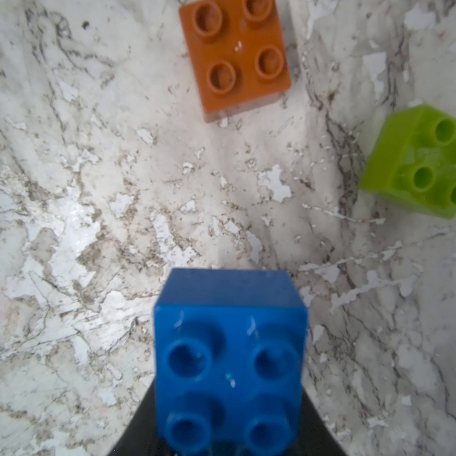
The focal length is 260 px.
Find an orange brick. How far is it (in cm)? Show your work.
Pixel: (236, 55)
Endpoints: (192, 63), (283, 40)
Size in the image = √((283 - 192)² + (63 - 40)²) = 94 px
True size ≈ 3.1 cm
Depth = focal length × true size / size in the image = 260 × 3.1 / 94 = 8.6 cm
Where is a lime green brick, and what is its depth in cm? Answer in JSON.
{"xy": [427, 162], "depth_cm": 9.7}
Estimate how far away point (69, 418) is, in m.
0.130
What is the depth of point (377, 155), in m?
0.109
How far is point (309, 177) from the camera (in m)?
0.114
